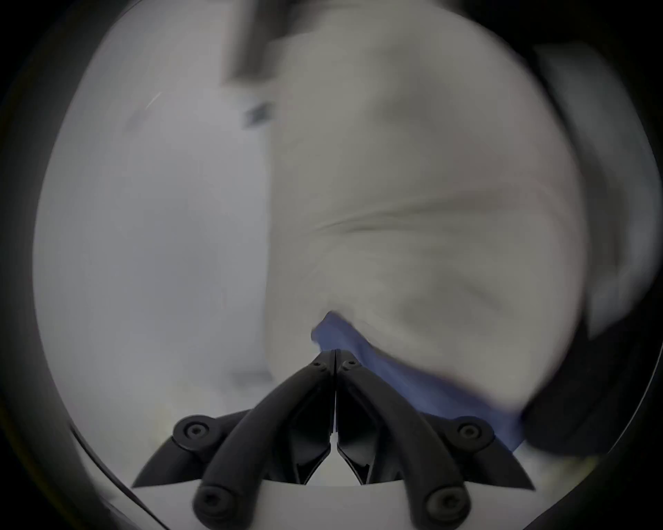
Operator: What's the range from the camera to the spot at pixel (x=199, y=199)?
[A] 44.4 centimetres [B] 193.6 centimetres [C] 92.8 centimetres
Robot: C
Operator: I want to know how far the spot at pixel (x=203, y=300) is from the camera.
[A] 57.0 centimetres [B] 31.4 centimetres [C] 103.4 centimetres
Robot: C
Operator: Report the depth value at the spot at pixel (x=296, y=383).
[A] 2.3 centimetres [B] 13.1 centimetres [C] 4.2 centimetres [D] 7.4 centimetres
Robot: D
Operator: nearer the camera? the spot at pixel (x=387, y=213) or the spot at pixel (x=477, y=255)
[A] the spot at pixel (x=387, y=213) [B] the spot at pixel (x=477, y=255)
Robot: B
